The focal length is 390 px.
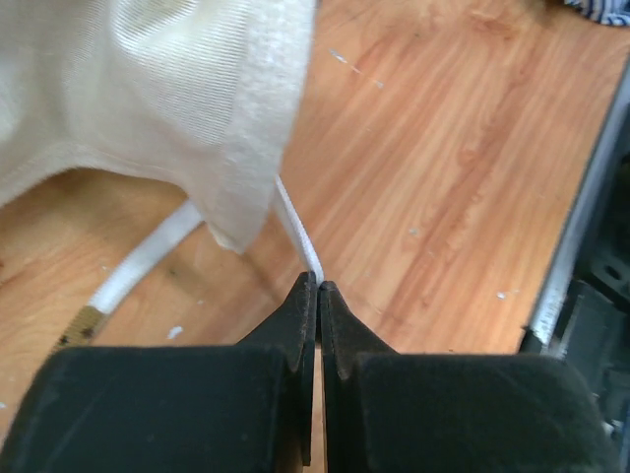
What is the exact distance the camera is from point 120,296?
0.512ft

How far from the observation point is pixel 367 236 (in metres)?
0.198

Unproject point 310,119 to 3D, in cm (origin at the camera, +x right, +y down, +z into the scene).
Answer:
(-0.6, -6.8, 21.8)

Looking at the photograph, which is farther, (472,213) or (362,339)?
(472,213)

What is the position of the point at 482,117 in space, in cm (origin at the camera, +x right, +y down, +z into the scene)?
(10.9, -8.3, 25.8)

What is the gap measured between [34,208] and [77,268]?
0.108ft

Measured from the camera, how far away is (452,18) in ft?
0.964

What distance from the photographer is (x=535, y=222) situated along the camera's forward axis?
23.3 cm

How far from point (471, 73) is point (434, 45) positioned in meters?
0.033

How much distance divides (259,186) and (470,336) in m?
0.140

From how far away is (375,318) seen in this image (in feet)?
0.597

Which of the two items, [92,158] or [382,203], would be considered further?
[382,203]

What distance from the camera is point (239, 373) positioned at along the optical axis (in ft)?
0.109

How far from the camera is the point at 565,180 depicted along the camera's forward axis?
25.5cm

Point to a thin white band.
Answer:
(293, 219)

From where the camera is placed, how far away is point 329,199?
201 mm

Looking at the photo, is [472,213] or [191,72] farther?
[472,213]

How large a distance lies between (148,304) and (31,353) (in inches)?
1.69
